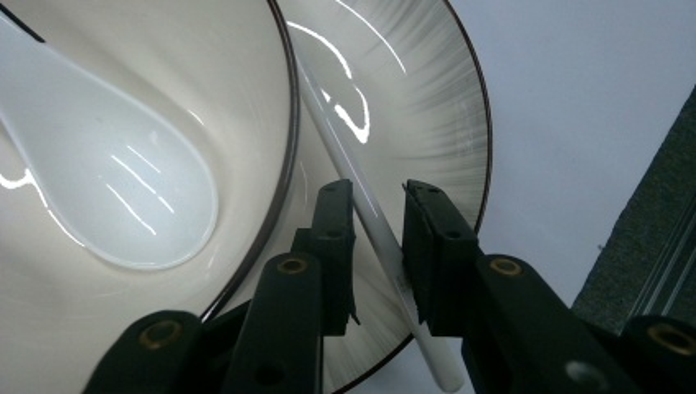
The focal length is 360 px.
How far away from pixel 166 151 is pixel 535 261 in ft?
0.472

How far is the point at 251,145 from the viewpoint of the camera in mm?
119

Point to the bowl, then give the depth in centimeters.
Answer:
[247,99], 11.7 centimeters

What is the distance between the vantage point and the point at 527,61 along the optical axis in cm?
16.0

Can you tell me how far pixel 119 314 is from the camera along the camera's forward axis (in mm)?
110

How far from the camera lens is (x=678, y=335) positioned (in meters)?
0.059

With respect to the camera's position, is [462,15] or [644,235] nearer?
[462,15]

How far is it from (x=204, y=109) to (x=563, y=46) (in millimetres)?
159

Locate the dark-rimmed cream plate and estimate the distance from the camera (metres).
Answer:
[435,105], 0.133 metres

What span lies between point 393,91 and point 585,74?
95 mm

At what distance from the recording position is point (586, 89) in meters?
0.161

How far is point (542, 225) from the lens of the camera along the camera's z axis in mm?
149

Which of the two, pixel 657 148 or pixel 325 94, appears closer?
pixel 325 94

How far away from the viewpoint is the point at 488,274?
0.068 metres

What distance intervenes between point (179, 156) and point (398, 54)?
87 mm

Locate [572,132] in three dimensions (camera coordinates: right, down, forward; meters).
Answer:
(0.100, -0.029, 0.157)

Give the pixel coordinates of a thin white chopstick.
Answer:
(361, 197)

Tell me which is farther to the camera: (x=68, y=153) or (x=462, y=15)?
(x=462, y=15)

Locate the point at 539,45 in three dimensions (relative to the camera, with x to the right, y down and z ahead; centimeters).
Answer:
(8.8, -7.0, 16.1)

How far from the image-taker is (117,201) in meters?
0.106
